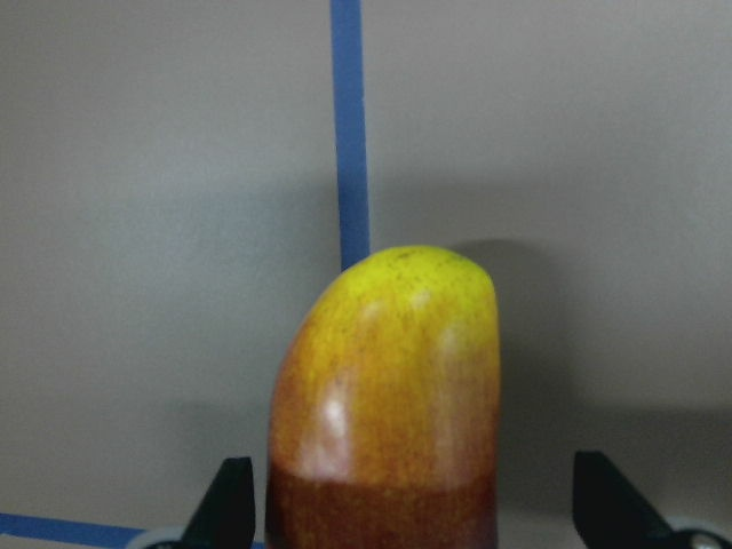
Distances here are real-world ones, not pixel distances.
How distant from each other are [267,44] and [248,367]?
109 mm

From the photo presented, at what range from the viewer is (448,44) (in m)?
0.16

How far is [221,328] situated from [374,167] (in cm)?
7.8

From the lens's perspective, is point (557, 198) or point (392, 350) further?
point (557, 198)

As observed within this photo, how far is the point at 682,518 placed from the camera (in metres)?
0.16

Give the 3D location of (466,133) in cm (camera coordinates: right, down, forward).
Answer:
(2.9, -4.3, 16.1)

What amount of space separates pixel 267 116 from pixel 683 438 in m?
0.16

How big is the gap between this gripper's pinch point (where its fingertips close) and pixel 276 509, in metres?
0.05

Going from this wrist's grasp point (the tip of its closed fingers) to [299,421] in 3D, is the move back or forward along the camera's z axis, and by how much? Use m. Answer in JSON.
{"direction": "back", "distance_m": 0.032}

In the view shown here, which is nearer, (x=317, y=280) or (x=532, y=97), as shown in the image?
(x=532, y=97)

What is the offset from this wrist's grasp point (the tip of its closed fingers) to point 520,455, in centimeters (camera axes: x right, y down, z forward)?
(3.5, -0.1, 0.7)

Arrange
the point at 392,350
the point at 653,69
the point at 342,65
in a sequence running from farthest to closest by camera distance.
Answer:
the point at 342,65 > the point at 653,69 > the point at 392,350

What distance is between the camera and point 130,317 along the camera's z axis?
0.641 feet

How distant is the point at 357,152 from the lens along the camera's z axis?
169 millimetres

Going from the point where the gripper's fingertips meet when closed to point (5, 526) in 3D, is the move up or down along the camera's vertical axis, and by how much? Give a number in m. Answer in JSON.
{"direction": "down", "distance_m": 0.048}

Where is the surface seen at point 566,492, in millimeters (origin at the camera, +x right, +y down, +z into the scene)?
(62, 67, 165)

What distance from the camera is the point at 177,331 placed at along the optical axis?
0.628 feet

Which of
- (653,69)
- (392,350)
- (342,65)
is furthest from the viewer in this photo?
(342,65)

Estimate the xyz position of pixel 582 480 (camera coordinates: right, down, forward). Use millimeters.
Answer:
(56, 54, 139)

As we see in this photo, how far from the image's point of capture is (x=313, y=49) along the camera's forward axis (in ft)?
0.55

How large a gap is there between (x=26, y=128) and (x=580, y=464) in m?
0.22

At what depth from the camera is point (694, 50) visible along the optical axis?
144 mm

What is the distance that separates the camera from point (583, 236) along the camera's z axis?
0.511 feet

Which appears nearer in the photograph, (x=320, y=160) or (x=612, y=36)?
(x=612, y=36)

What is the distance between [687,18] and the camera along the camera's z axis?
14.4 centimetres

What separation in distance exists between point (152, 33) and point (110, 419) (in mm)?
141
